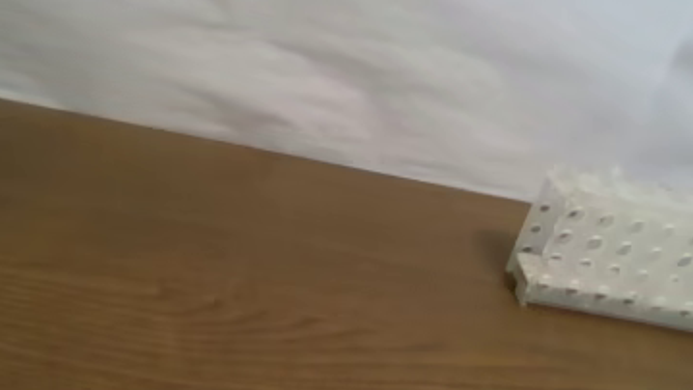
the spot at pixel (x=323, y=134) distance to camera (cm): 63
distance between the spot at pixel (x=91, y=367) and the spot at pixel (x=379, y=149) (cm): 38
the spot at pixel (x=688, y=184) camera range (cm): 66
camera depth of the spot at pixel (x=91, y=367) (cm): 33
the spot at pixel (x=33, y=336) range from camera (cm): 34
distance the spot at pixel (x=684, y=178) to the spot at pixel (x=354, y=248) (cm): 36
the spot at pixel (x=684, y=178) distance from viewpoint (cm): 66
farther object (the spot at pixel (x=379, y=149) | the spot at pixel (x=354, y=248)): spot at pixel (x=379, y=149)
